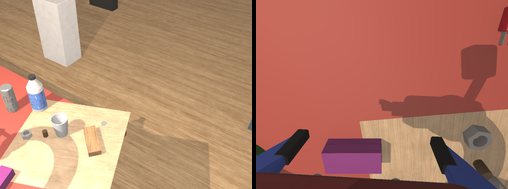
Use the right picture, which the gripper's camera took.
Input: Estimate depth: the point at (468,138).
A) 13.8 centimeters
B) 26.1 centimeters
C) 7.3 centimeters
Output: B
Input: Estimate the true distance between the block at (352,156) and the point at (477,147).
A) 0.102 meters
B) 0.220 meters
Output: B
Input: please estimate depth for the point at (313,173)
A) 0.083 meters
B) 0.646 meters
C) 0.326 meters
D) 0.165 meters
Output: C
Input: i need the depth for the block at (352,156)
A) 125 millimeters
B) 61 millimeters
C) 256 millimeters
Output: C
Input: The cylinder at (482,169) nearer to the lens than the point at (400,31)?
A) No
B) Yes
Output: A
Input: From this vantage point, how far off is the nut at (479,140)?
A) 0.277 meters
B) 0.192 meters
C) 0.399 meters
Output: A
